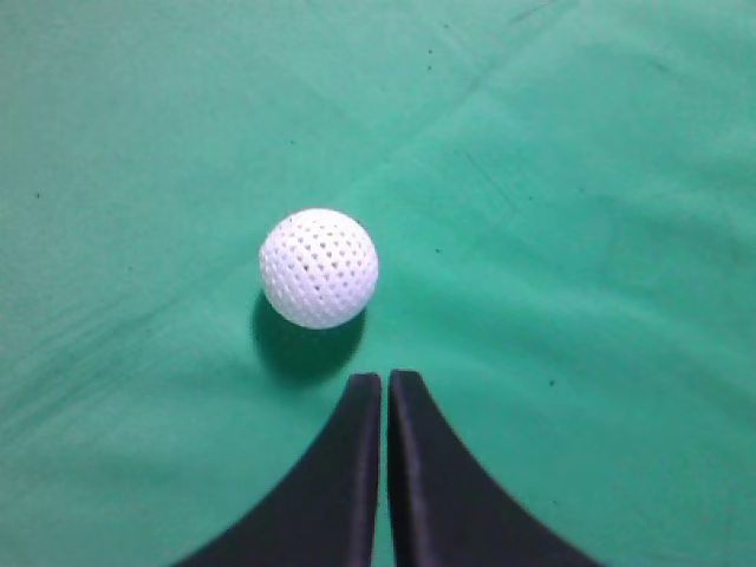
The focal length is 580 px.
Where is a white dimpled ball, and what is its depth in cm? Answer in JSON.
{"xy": [319, 259], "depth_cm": 17.5}
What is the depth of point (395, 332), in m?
0.21
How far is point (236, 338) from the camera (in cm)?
21.1
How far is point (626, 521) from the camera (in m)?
0.21
